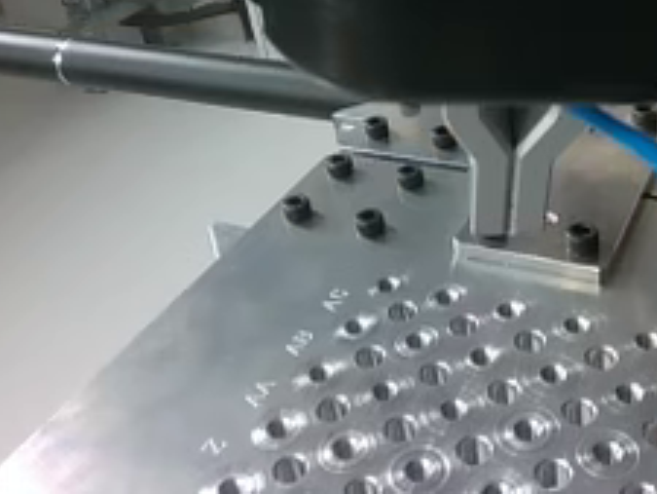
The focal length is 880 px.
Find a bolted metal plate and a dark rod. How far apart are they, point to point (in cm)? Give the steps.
Bolted metal plate: pixel (351, 369), depth ≈ 24.3 cm
Dark rod: pixel (223, 80), depth ≈ 49.6 cm
Gap across the image ≈ 14.3 cm
Depth gap = 49.6 − 24.3 = 25.3 cm
Total distance = √(gap across the image² + depth gap²) = √(14.3² + 25.3²) = 29.1 cm
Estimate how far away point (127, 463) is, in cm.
22.3
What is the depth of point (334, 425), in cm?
22.6
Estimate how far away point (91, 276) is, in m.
1.474
